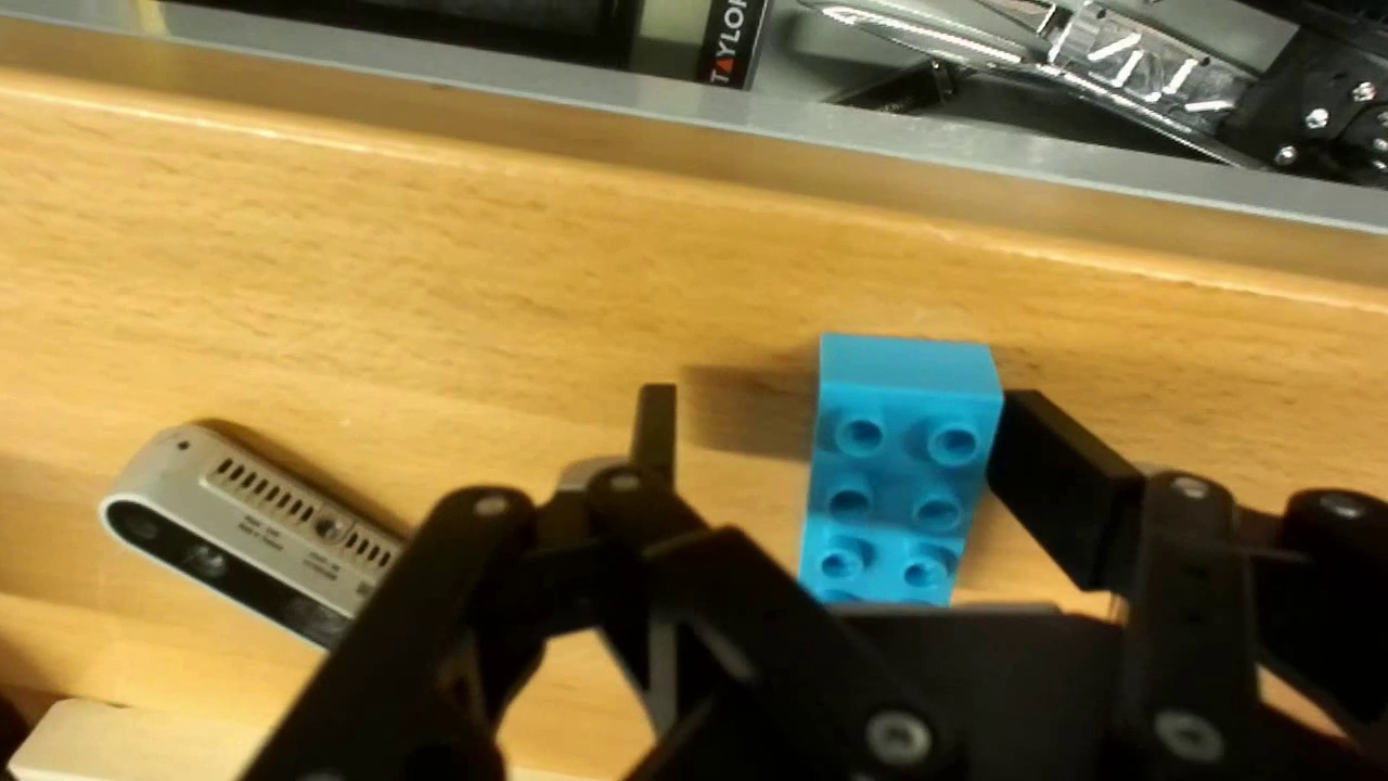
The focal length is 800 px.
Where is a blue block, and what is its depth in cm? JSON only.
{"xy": [900, 466], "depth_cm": 15.3}
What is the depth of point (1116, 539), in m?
0.10
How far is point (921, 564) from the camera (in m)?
0.17
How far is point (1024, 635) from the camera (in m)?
0.09
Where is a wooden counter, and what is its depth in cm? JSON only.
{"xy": [435, 304], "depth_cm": 17.0}
